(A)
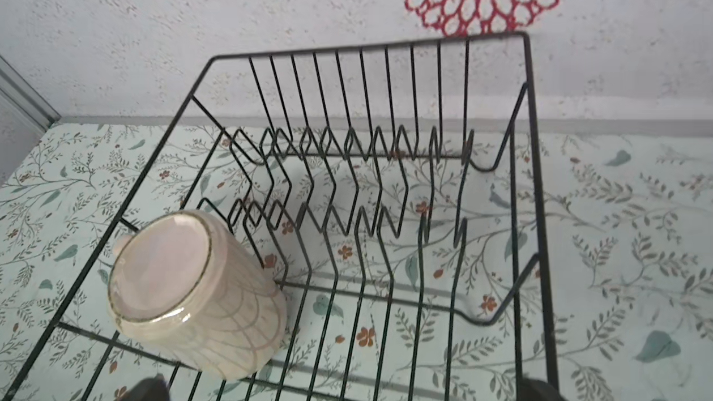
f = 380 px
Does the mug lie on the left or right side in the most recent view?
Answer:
Left.
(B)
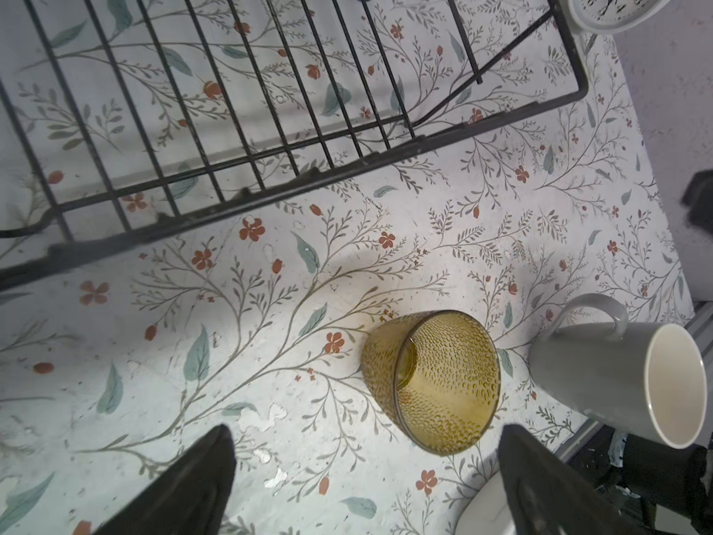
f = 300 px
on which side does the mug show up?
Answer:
Right.
